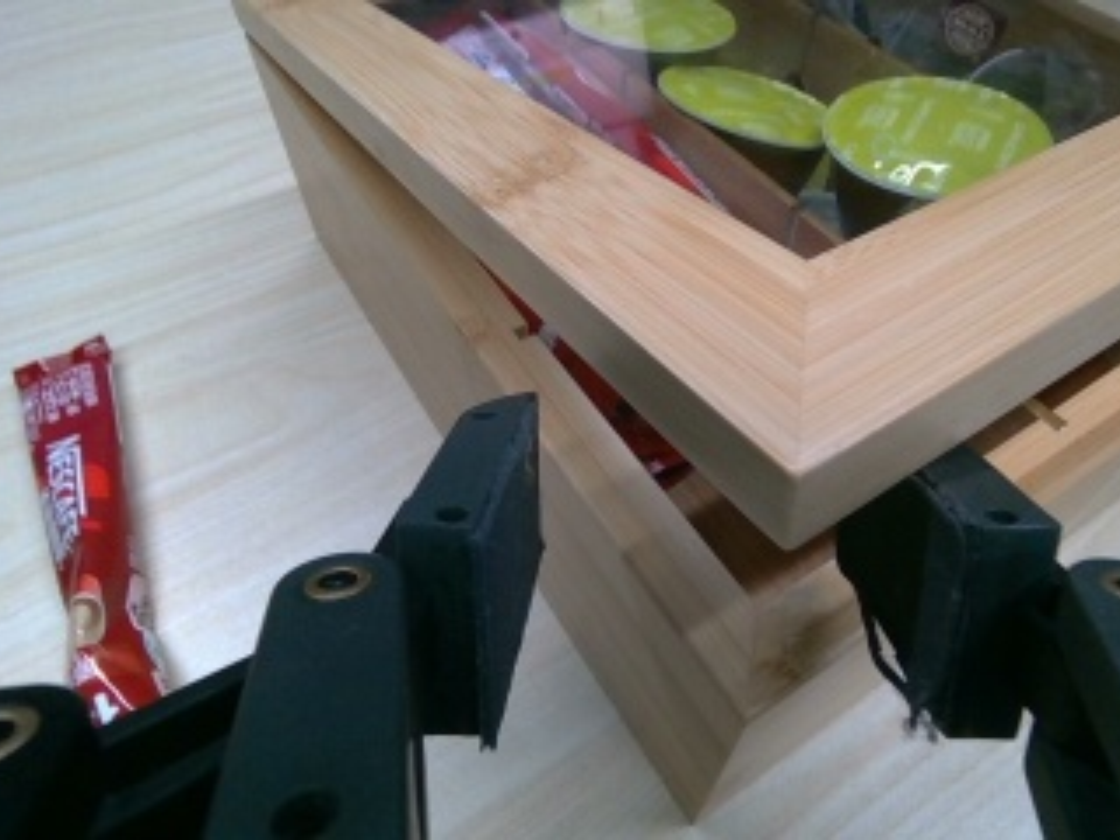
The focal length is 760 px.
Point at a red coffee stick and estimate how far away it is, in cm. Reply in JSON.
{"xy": [64, 383], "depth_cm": 21.9}
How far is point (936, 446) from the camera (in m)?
0.08
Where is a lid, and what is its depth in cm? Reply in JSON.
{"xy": [925, 131], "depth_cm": 18.0}
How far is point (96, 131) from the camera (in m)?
0.31
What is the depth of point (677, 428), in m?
0.09
